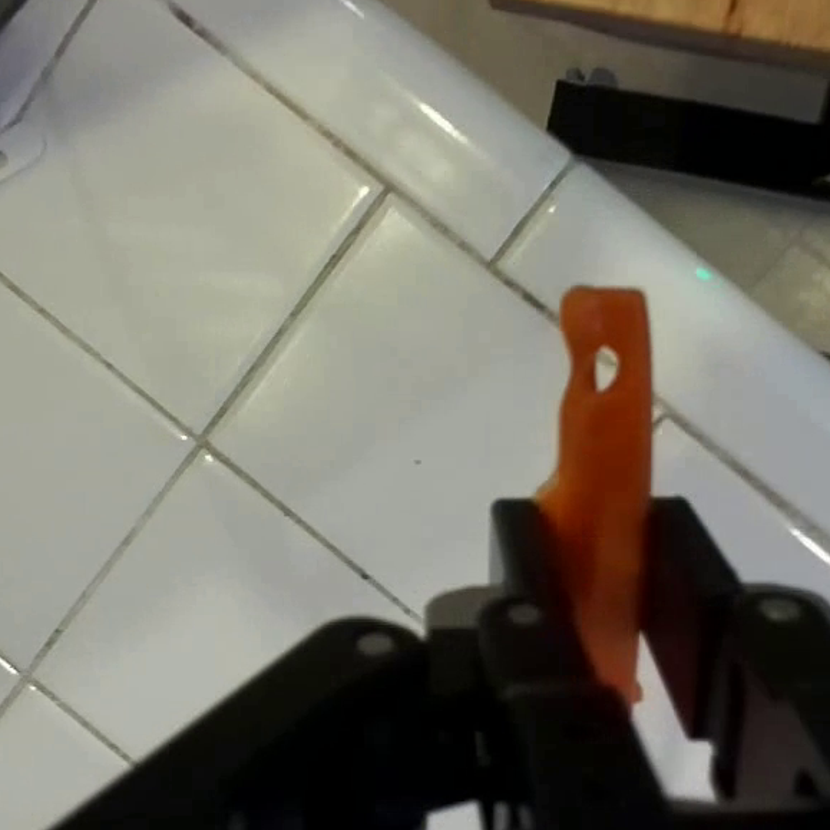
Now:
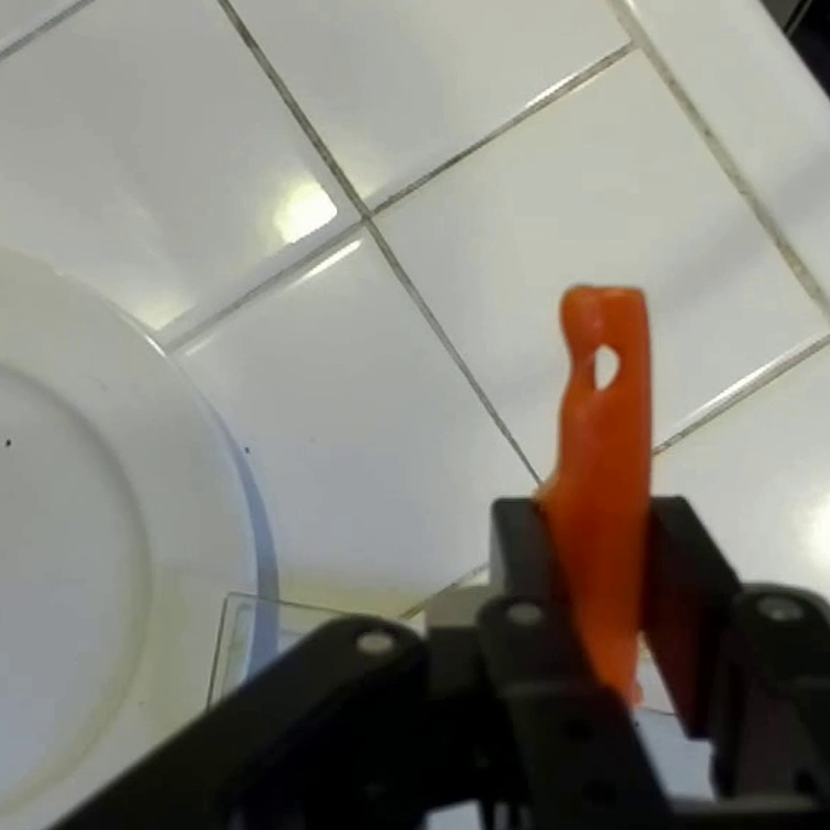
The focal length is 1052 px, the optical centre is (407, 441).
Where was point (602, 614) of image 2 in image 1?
moved
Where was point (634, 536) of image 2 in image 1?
on the gripper
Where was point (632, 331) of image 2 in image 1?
moved
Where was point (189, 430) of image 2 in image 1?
out of view
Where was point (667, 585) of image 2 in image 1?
on the gripper
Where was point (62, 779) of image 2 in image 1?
out of view
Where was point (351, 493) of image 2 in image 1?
out of view
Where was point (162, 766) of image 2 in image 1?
on the gripper
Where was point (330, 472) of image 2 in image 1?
out of view
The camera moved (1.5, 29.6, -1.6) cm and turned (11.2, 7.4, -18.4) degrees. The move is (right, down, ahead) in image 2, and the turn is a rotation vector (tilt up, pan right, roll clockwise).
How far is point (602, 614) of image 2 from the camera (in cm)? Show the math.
Match in image 1: it moved, so can't triangulate
Depth ≈ 16.5 cm
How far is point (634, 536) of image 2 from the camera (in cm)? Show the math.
Match in image 1: it moves with the camera, so can't triangulate
Depth ≈ 16.4 cm
